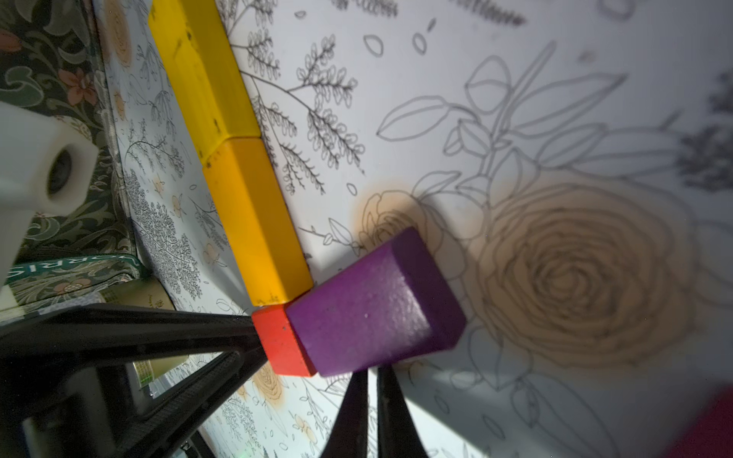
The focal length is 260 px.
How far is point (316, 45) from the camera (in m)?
0.078
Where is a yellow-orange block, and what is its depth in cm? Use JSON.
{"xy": [238, 169], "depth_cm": 9.4}
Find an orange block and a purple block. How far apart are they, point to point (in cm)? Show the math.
Orange block: pixel (288, 358), depth ≈ 10.4 cm
Purple block: pixel (383, 313), depth ≈ 7.0 cm
Gap in the image plane ≈ 4.5 cm
Depth gap = 10.4 - 7.0 = 3.4 cm
Straight-line distance = sqrt(gap in the image plane^2 + depth gap^2) = sqrt(4.5^2 + 3.4^2) = 5.6 cm
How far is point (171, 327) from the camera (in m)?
0.103
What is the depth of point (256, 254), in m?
0.101
